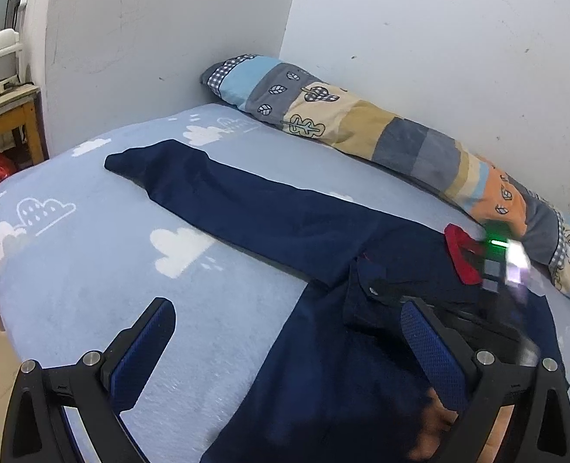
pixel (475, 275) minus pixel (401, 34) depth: -422 mm
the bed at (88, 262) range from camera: 280 mm
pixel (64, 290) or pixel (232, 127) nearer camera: pixel (64, 290)
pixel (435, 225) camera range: 528 mm
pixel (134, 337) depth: 76 mm
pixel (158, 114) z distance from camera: 724 mm
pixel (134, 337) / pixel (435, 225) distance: 597 mm
